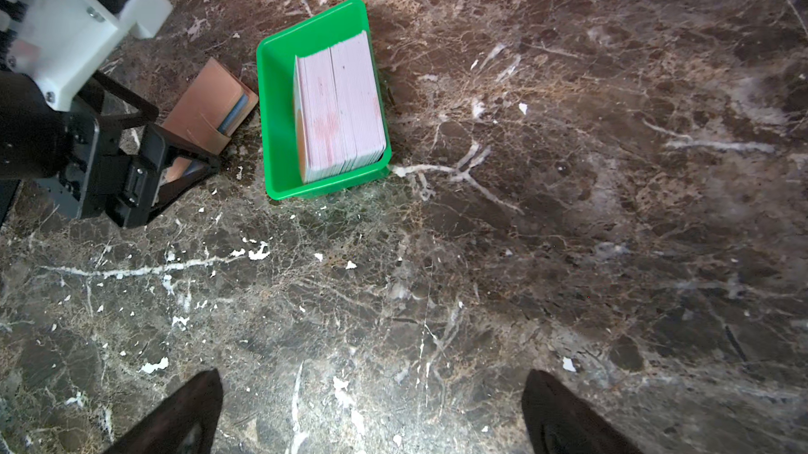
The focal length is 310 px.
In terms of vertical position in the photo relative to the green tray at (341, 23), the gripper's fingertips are further down.
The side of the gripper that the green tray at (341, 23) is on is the left.
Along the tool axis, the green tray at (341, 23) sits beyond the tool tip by 0.211 meters.
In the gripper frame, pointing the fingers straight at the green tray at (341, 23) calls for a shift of 0.023 meters left and 0.104 meters up.
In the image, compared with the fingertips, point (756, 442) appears lower.
